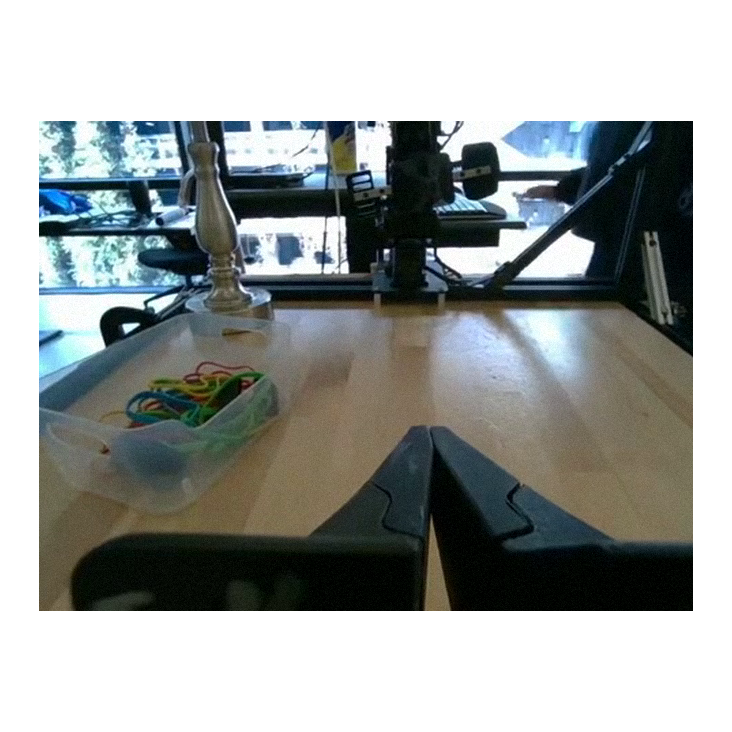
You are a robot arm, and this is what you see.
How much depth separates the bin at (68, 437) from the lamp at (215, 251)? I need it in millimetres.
266 mm
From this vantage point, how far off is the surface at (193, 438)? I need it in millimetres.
318 mm
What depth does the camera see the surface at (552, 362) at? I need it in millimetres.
523 mm
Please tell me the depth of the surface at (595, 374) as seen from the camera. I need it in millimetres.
491 mm
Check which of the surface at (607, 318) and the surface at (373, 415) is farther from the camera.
the surface at (607, 318)
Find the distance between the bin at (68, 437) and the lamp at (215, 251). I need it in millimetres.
333 mm
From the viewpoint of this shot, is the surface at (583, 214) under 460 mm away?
no
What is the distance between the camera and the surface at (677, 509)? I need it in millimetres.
307 mm
